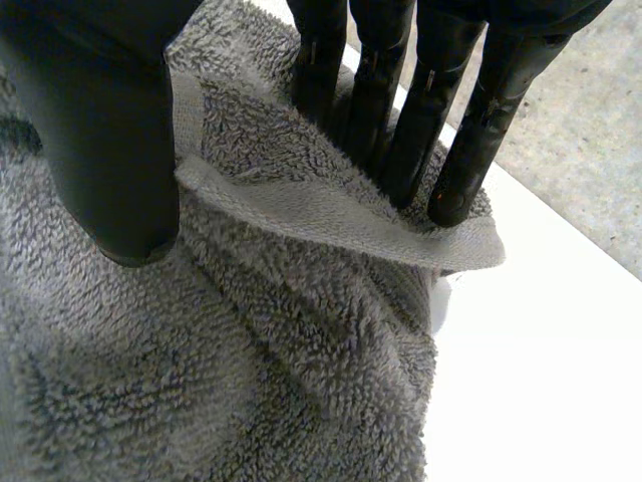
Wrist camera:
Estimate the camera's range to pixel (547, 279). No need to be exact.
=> Pixel (547, 279) sits about 31 cm away.
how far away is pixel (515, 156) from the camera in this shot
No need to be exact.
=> About 52 cm.
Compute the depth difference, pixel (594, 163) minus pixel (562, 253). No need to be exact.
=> That's about 8 cm.
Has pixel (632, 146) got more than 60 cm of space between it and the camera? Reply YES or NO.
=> NO
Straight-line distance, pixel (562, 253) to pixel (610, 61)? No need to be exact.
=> Around 23 cm, point to point.
